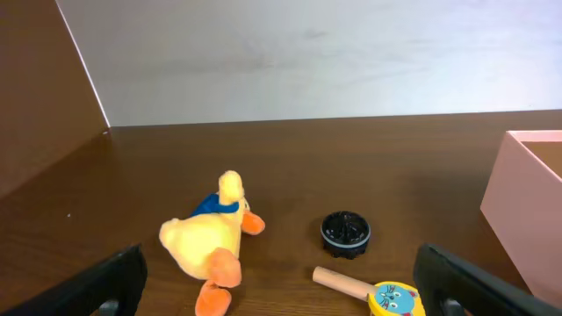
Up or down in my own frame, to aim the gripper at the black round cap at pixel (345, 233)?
Down.
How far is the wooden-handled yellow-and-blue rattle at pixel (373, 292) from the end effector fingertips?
0.188 m.
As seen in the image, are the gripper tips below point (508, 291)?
No.
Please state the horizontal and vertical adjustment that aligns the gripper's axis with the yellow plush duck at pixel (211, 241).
0.067 m to the left; 0.116 m down.
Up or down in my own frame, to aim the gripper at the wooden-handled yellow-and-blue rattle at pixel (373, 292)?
Down.
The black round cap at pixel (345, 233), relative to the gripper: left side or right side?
Right.
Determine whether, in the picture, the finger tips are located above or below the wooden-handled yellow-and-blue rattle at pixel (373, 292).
Above.
